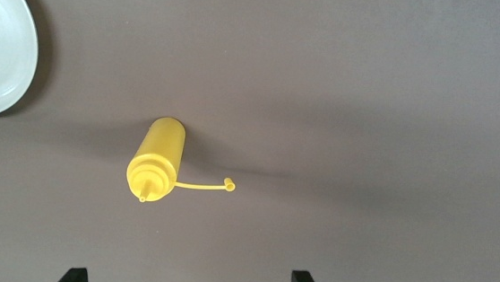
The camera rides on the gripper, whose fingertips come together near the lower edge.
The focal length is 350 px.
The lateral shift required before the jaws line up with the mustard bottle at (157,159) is 0.043 metres to the left.
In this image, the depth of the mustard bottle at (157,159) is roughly 0.327 metres.
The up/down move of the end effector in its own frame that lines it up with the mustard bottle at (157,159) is 0.033 metres up.
